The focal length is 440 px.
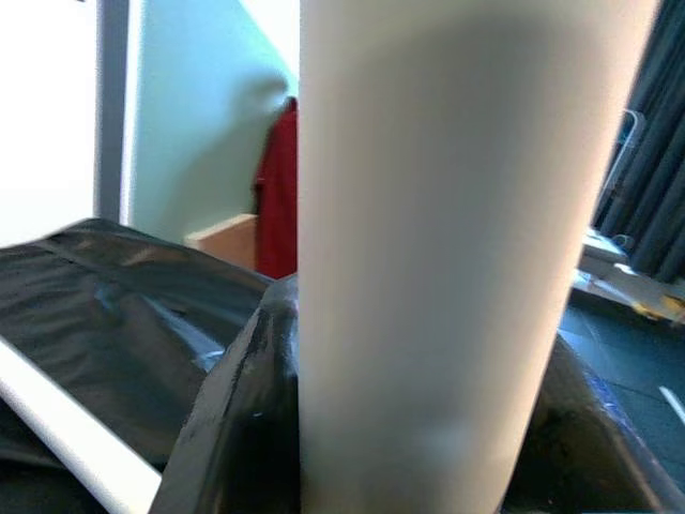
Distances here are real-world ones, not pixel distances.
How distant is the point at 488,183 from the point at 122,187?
0.862m

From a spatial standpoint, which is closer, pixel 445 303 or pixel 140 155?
pixel 445 303

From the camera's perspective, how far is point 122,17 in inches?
29.16

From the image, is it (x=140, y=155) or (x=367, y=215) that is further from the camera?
(x=140, y=155)

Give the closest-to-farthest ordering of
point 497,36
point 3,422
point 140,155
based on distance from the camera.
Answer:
point 497,36, point 3,422, point 140,155

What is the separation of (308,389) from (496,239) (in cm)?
3.2

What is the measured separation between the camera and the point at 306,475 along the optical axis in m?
0.062

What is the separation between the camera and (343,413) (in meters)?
0.056

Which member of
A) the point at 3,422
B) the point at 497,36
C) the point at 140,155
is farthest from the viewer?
the point at 140,155

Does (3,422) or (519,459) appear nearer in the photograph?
(519,459)

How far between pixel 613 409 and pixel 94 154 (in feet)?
2.775

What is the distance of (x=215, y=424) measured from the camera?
55mm

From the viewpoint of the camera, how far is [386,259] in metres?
0.059

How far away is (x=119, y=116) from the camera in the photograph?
771 mm

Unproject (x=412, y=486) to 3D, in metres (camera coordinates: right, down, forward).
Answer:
(0.009, 0.030, 0.057)

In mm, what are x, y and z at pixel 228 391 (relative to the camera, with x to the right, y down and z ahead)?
(-16, 18, 59)

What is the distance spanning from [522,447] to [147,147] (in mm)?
920

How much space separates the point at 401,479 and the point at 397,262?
2.8 centimetres

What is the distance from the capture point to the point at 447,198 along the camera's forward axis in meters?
0.054

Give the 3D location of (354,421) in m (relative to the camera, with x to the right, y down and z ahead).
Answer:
(0.001, 0.021, 0.056)

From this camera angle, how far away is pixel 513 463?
6.1 cm

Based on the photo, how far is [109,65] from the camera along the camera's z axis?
740 millimetres
